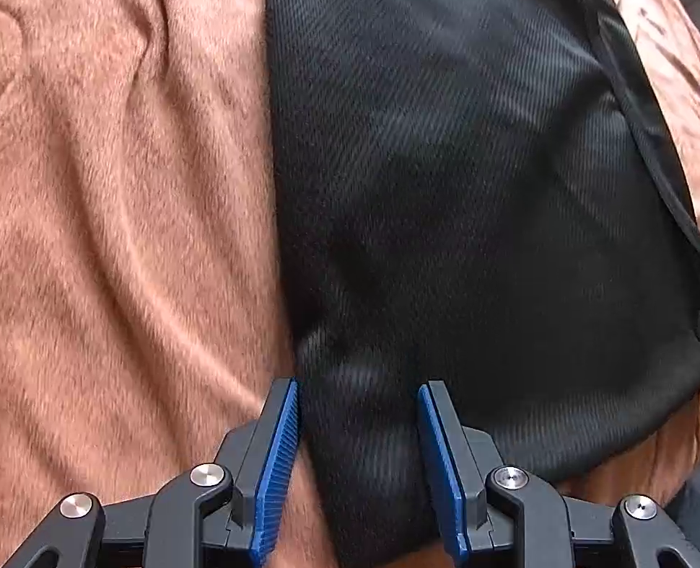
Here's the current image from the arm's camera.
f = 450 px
Find the pinkish-brown blanket and give the pixel. (Use skip if it's out of view.)
(27,224)

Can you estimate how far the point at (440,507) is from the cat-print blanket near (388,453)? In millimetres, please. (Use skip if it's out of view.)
skip

Where in the image can you see a black garment? (Use skip if it's out of view.)
(460,181)

From where the camera stands, is the point at (507,402) or the point at (302,489) closer?
Closer: the point at (302,489)

